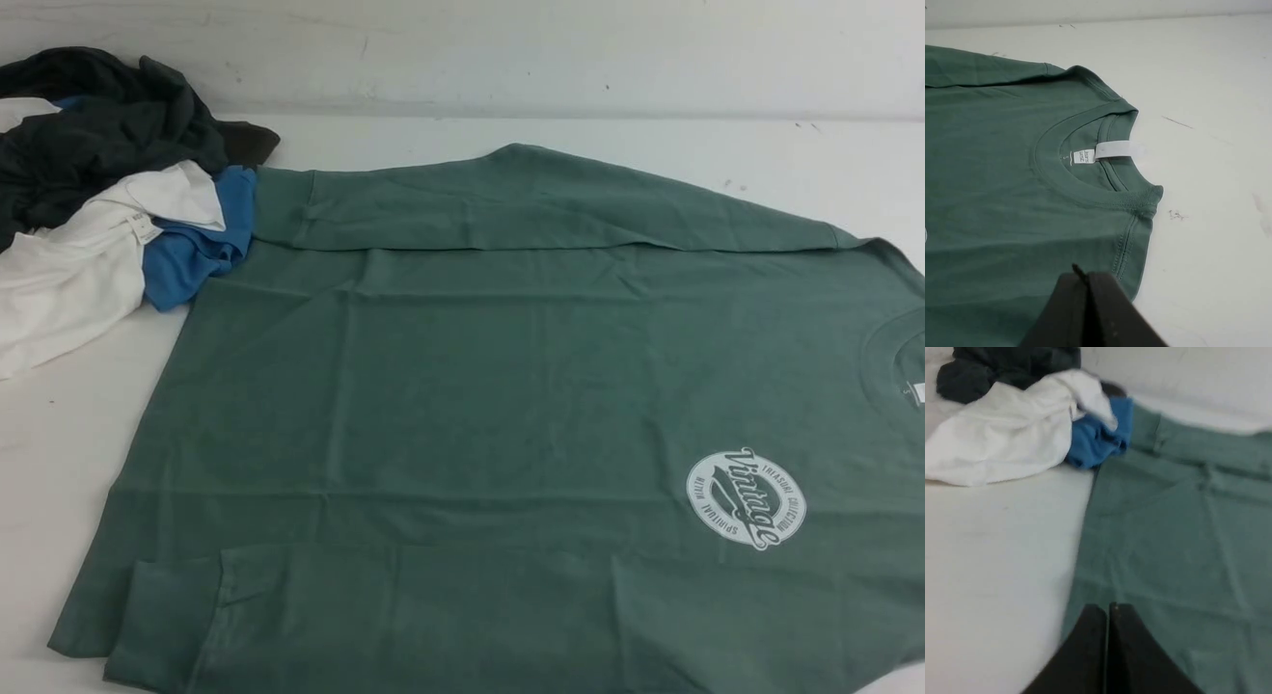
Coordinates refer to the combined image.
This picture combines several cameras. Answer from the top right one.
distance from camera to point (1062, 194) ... 436 millimeters
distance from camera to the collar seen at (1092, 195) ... 434 millimeters
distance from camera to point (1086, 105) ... 592 millimeters
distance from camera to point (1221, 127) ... 558 millimeters
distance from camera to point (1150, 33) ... 823 millimeters
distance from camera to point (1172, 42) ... 786 millimeters
